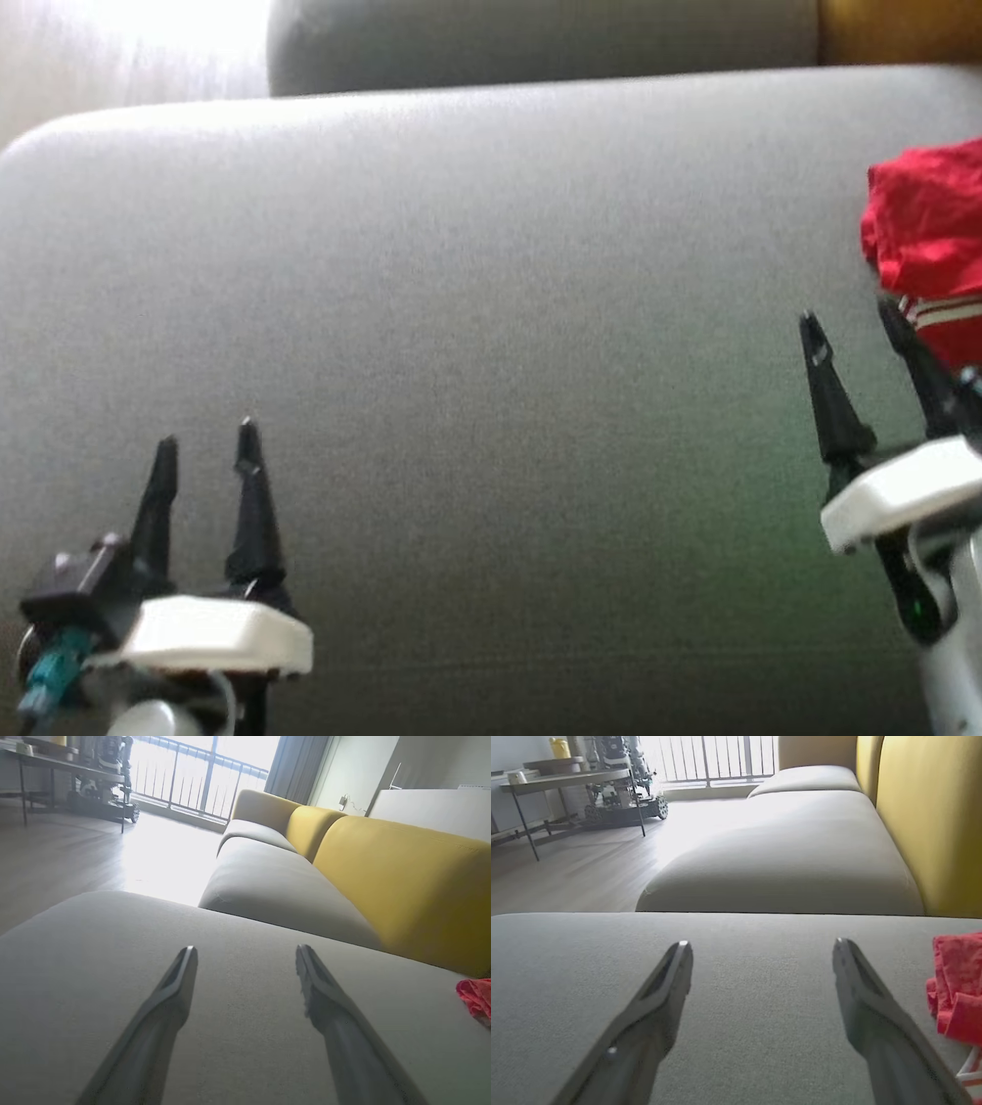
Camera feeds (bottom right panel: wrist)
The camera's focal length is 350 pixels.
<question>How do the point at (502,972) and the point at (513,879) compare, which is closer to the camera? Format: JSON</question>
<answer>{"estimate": "point at (502,972)"}</answer>
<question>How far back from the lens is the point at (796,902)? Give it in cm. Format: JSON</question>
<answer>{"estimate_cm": 64}</answer>
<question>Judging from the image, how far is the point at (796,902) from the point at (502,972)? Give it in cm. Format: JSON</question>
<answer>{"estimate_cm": 45}</answer>
